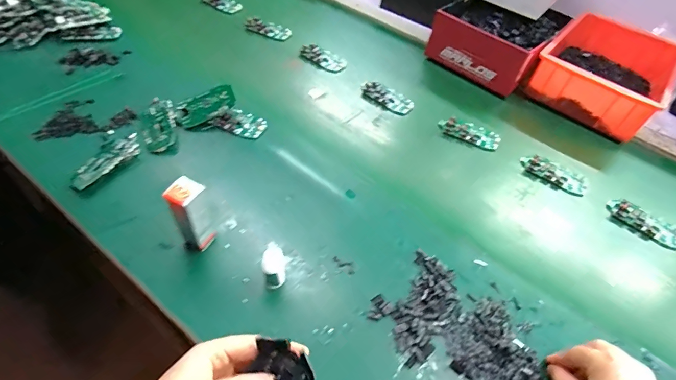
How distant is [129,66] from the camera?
0.667 metres

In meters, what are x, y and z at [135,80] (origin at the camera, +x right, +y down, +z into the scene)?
(-0.333, -0.180, 0.640)

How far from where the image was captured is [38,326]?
1.213m

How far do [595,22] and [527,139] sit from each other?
38.8 centimetres

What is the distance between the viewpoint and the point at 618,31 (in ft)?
2.645

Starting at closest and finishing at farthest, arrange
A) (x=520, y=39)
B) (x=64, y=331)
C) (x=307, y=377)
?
(x=307, y=377) < (x=520, y=39) < (x=64, y=331)

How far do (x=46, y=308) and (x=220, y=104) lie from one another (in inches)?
42.91

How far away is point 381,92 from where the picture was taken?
68.5cm

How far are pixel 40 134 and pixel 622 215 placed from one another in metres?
0.827

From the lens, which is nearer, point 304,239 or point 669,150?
point 304,239

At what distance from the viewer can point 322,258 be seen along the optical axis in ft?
1.524

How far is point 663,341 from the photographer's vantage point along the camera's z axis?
0.454 m

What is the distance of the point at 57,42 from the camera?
0.688m

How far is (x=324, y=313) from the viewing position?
1.399 feet

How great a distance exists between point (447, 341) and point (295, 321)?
16.2cm

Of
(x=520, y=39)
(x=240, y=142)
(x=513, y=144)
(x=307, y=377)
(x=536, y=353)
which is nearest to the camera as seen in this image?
(x=307, y=377)

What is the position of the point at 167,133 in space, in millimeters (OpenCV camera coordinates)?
(-244, -81, 558)

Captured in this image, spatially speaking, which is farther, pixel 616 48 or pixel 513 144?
pixel 616 48

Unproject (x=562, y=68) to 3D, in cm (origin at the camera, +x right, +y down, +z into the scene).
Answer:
(38.3, -20.8, 66.6)

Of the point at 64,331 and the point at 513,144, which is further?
the point at 64,331

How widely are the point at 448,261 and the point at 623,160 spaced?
44.5 cm

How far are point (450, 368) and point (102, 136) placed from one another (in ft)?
1.795

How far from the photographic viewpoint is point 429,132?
2.135 feet
